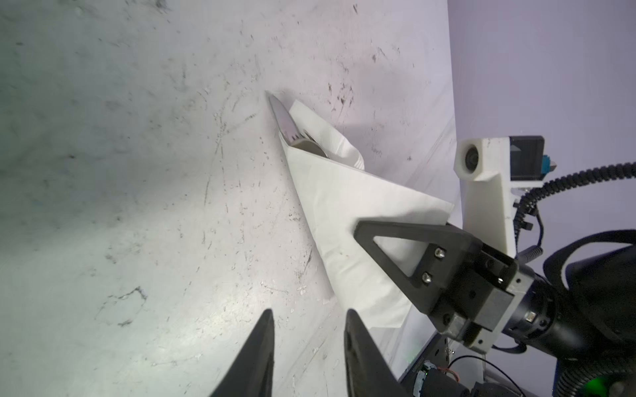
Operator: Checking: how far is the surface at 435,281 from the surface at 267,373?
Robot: 141 millimetres
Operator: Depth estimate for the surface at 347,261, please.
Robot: 202 millimetres
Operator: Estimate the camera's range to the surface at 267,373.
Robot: 79 millimetres
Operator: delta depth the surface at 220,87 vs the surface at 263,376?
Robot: 103 millimetres
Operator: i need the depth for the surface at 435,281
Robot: 169 millimetres
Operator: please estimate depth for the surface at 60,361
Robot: 125 millimetres
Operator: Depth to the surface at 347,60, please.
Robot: 263 millimetres
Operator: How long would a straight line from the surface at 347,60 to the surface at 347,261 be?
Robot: 213 millimetres
